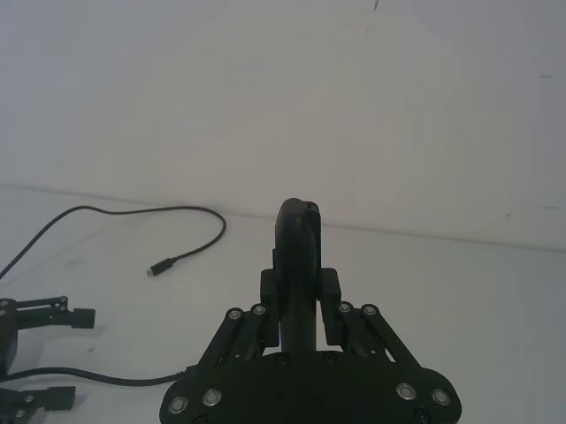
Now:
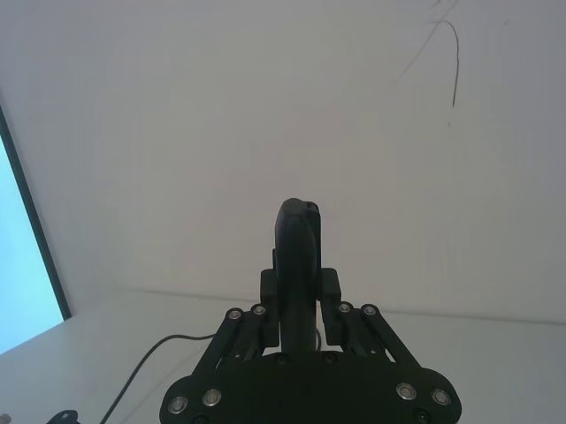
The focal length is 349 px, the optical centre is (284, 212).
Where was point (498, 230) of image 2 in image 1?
[396, 146]
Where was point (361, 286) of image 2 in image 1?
[262, 192]
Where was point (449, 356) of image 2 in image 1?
[335, 257]
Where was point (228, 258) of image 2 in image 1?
[121, 151]
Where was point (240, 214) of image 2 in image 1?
[137, 100]
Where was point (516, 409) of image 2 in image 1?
[382, 297]
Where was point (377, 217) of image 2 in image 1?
[286, 121]
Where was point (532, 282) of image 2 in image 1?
[416, 198]
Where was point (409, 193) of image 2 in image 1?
[322, 97]
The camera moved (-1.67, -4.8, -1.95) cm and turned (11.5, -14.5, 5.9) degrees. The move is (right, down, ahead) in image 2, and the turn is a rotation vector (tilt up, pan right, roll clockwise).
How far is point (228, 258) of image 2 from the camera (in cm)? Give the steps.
Match in image 1: (121, 151)
Lens distortion: small
Corrected for the turn = (121, 151) rotated by (-11.5, 14.5, -5.9) degrees = (219, 235)
Shift in y = 235 - 258 = -23 px
Pixels from centre = 235 - 212 = 23 px
Depth = (focal length * move down - pixels from centre * move ahead) / shift = (349 * (-4.8) - 23 * (-1.95)) / (-23) = (-1675.2 - (-44.85)) / (-23) = -1630.35 / (-23) = 70.9 cm
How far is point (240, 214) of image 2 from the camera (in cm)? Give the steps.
Match in image 1: (137, 100)
Lens distortion: small
Corrected for the turn = (137, 100) rotated by (-11.5, 14.5, -5.9) degrees = (230, 188)
Shift in y = 188 - 214 = -26 px
Pixels from centre = 188 - 212 = -24 px
Depth = (focal length * move down - pixels from centre * move ahead) / shift = (349 * (-4.8) - (-24) * (-1.95)) / (-26) = (-1675.2 - 46.8) / (-26) = -1722 / (-26) = 66.2 cm
